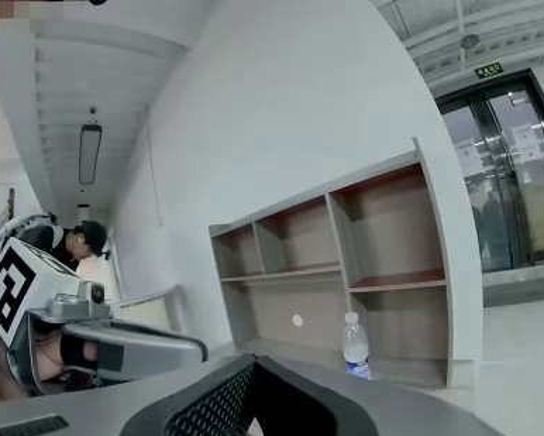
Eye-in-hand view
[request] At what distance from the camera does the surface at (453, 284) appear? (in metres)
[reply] 0.448 m.
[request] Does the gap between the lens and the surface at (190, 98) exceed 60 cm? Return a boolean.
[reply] True
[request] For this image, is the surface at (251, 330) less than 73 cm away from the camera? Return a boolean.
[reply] False
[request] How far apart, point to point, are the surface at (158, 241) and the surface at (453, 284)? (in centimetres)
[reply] 200.4 cm.
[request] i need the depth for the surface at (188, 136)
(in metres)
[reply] 1.338 m.
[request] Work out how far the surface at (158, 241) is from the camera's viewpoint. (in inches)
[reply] 69.9 in.
